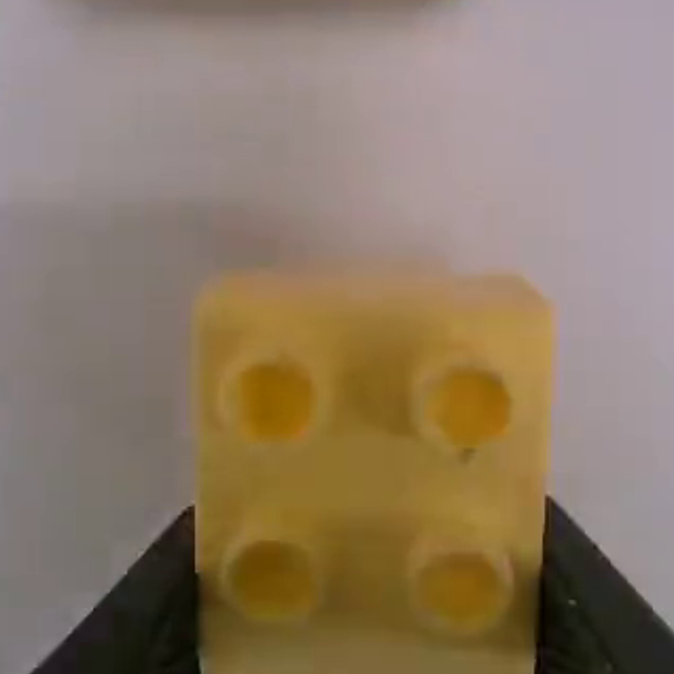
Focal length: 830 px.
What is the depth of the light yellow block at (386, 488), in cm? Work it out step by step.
True size: about 3.1 cm
Endpoints: (201, 484), (544, 492)
Size in pixels = sqrt((544 - 201)^2 + (492 - 484)^2) = 343 px
Distance from the camera = focal length * true size / size in pixels = 830 * 3.1 / 343 = 7.5 cm
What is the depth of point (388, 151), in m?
0.110
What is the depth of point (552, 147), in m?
0.113
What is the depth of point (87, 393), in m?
0.108
